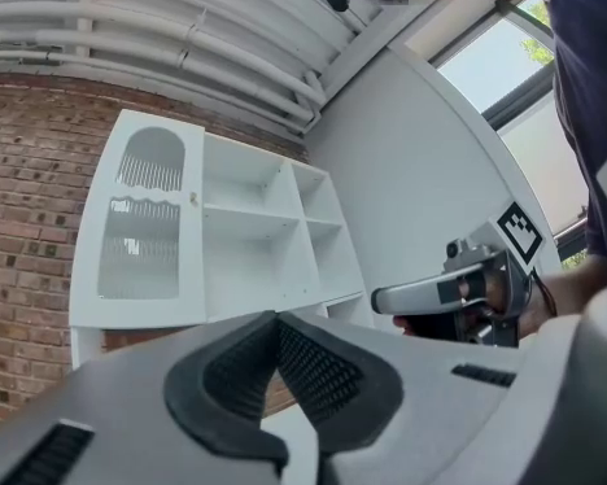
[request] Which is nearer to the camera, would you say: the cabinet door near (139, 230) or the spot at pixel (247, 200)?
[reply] cabinet door near (139, 230)
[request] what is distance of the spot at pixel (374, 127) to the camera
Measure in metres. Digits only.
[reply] 1.165
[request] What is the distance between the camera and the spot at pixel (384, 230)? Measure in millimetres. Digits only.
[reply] 1131
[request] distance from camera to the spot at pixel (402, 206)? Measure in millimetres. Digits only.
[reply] 1056
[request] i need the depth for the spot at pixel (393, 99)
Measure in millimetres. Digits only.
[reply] 1047
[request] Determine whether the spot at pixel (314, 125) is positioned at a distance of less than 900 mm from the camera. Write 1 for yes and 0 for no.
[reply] 0
